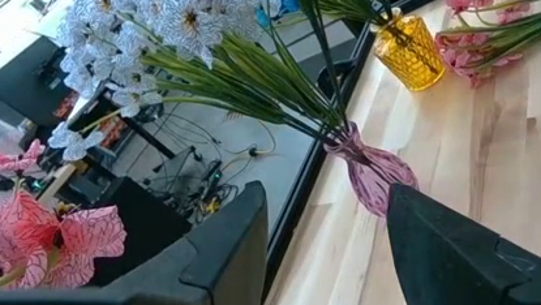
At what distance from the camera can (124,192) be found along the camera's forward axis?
2.617 meters

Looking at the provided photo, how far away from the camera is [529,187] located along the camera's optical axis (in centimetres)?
34.1

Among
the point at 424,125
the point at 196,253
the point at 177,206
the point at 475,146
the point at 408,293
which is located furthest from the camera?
the point at 177,206

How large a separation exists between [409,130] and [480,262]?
0.460m

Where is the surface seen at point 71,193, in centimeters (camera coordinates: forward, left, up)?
(304.6, 139.8, -28.4)

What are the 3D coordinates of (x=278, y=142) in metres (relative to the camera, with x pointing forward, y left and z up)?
(2.869, -0.057, 0.069)

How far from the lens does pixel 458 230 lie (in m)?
0.077

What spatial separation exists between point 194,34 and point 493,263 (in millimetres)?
195

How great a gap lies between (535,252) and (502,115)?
15.8 cm

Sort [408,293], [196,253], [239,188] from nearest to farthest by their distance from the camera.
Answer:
1. [196,253]
2. [408,293]
3. [239,188]

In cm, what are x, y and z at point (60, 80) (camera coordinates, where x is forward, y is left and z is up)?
(310.3, 152.2, 52.9)

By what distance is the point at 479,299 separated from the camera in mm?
63

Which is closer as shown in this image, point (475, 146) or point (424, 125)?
point (475, 146)

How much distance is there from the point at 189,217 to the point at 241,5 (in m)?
2.897

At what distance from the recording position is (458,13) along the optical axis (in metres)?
0.469

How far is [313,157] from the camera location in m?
0.594

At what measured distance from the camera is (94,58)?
0.289 meters

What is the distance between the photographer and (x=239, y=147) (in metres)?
3.260

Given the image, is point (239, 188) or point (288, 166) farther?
point (239, 188)

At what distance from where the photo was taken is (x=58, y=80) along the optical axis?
3091mm

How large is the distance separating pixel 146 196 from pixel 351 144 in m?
2.468

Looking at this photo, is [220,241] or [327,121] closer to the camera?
[220,241]

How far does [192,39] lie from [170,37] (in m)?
0.012
